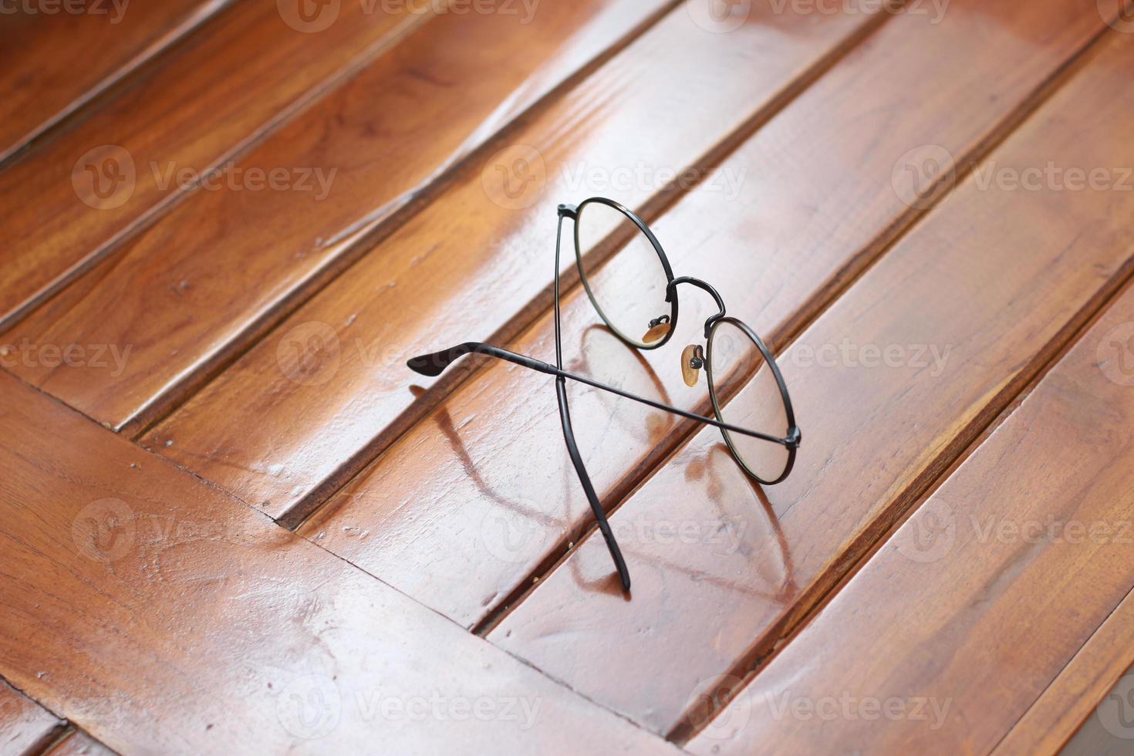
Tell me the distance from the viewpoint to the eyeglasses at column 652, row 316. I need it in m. approximately 0.498 metres
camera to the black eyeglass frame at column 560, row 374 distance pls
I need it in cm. approximately 47.4 centimetres
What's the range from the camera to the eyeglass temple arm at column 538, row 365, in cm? approximately 47.2 centimetres
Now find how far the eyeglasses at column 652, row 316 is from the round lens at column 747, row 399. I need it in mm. approximately 53 millimetres
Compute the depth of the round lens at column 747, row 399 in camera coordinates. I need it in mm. approximately 461 millimetres
